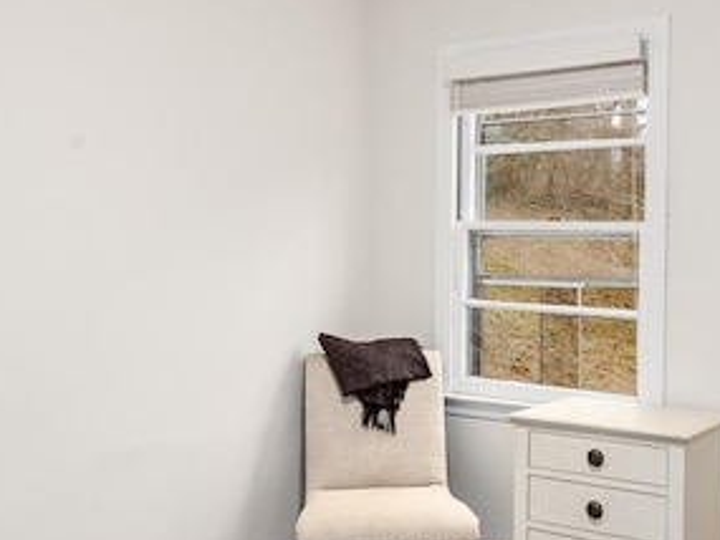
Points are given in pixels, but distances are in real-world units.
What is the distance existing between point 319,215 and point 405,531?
142cm

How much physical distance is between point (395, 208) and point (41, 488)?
6.04ft

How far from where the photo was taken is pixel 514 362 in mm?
4092

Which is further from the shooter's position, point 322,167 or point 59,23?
point 322,167

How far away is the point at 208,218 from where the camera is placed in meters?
3.72

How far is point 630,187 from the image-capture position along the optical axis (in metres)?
3.69

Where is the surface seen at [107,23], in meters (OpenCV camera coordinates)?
(-0.81, -0.80, 3.36)

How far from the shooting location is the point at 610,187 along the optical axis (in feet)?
12.3

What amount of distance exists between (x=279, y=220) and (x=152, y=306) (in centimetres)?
68

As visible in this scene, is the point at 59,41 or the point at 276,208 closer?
the point at 59,41

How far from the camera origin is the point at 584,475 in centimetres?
318

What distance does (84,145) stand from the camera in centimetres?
332

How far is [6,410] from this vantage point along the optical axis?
3.13 m

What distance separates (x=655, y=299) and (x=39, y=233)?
2.07 metres

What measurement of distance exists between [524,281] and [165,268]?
141cm

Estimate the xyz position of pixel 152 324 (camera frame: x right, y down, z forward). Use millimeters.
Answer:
(-701, 186, 3534)

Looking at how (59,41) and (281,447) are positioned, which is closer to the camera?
(59,41)

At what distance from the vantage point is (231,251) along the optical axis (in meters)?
3.80

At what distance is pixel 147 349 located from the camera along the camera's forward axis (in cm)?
352

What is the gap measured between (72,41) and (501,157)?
1.73 metres

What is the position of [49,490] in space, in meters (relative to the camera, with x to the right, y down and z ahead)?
(-0.96, 0.69, 3.25)
